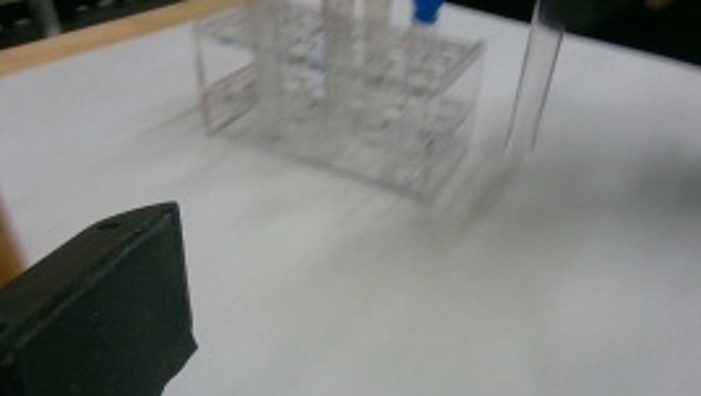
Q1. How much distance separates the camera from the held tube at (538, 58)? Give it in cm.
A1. Approx. 23.7 cm.

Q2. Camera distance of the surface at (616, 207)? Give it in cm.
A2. Approx. 32.2 cm.

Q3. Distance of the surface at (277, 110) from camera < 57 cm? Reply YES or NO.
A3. YES.

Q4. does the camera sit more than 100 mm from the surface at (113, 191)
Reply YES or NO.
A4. YES.

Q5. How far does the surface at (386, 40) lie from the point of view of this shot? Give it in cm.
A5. Approx. 33.7 cm.

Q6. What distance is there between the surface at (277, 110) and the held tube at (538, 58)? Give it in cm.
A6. Approx. 16.6 cm.

